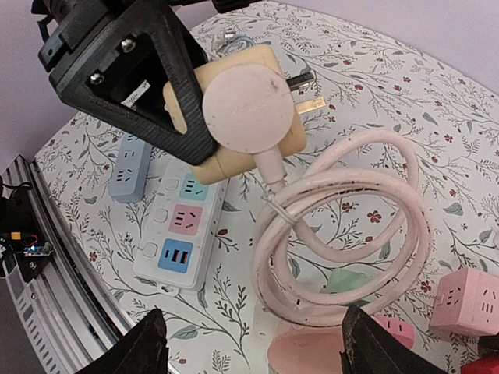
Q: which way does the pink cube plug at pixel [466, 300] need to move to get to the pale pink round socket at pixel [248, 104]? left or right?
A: left
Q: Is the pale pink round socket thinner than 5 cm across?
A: Yes
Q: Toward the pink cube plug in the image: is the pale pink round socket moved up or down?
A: down
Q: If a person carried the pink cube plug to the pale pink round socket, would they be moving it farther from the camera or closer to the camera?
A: closer
